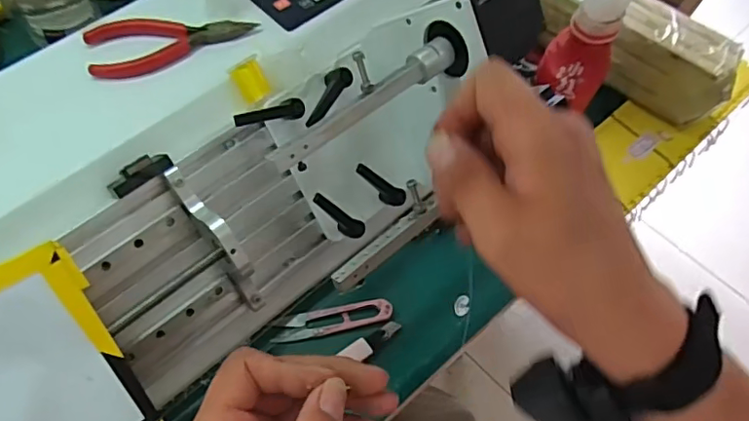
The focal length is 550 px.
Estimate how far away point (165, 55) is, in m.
0.399
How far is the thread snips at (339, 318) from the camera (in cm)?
45.8
